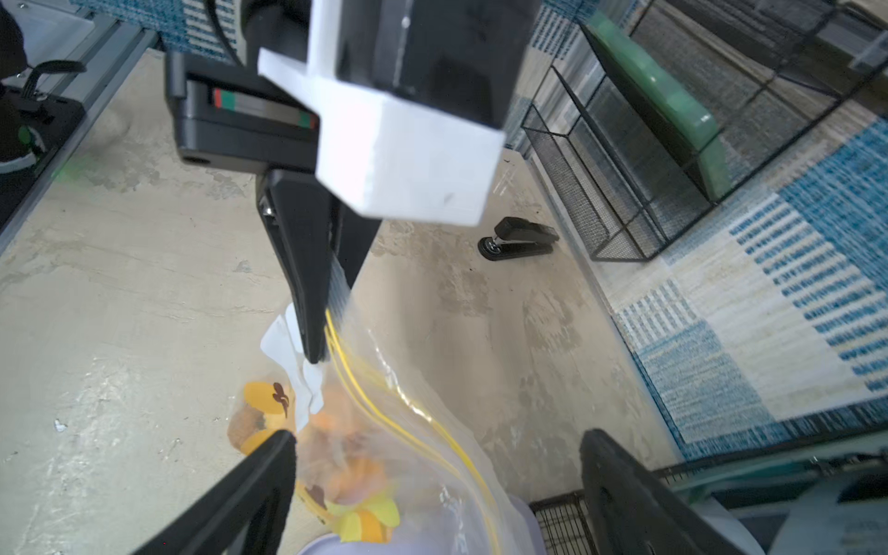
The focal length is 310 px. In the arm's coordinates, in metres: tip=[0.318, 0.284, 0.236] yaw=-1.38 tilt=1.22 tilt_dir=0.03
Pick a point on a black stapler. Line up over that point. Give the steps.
Black stapler: at (519, 237)
Spot straight below the gripper: (331, 524)
Error right in the image ≈ 0.198 m
Error up in the image ≈ 0.340 m
Image right, in the arm's axes = (cos(yaw), sin(yaw)) = (cos(-1.38), sin(-1.38)) = (0.190, -0.982)
Image up, in the arm's axes = (-sin(yaw), cos(yaw)) = (0.982, 0.190)
Move = error right · image right + error up · image up = 0.198 · (0.190, -0.982) + 0.340 · (0.982, 0.190) = (0.371, -0.130) m
New position = tip + move = (0.318, 0.284) + (0.371, -0.130) = (0.689, 0.154) m
Distance to move = √(0.371² + (-0.130)²) = 0.393 m
Lined up before moving (within 0.02 m)? 0.393 ≥ 0.02, so no
